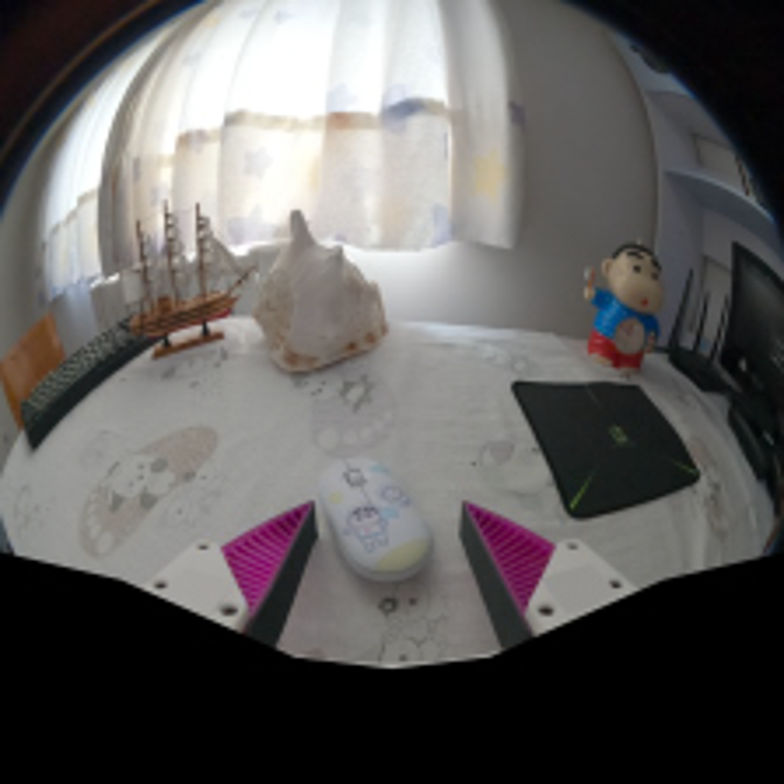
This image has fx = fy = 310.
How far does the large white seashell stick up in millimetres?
139 millimetres
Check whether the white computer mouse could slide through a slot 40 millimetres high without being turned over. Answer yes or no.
yes
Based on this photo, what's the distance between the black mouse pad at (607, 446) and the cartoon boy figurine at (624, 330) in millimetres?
245 millimetres
